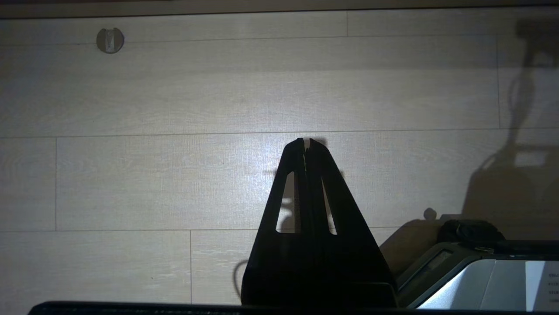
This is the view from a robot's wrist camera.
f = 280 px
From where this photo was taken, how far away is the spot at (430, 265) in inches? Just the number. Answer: 14.9
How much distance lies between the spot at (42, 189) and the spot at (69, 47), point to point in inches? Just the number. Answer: 12.1
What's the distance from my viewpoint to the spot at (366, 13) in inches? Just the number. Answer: 23.0
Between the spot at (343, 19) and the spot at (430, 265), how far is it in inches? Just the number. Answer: 19.1
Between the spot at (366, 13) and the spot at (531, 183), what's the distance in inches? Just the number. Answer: 19.1
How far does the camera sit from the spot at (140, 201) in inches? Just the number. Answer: 23.2
